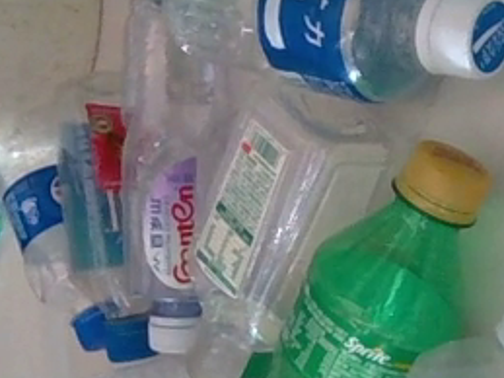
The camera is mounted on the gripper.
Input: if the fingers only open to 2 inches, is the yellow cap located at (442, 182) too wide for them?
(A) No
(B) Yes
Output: (A) No
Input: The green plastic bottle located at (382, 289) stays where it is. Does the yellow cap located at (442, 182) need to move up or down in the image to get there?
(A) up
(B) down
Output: (B) down
